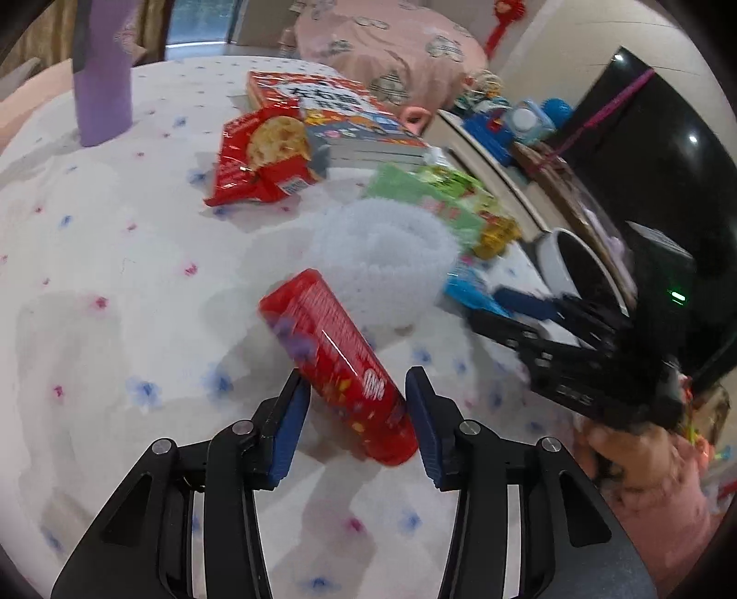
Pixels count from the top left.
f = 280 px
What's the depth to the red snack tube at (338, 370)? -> 10.2 centimetres
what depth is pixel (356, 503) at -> 11.1 centimetres
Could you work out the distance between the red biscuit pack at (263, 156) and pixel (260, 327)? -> 10.5 centimetres
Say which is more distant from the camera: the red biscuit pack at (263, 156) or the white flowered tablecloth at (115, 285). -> The red biscuit pack
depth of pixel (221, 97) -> 24.1 centimetres
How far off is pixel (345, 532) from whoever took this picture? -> 10.2 centimetres
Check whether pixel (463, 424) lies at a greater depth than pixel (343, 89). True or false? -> False
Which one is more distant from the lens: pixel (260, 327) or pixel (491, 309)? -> Pixel (491, 309)
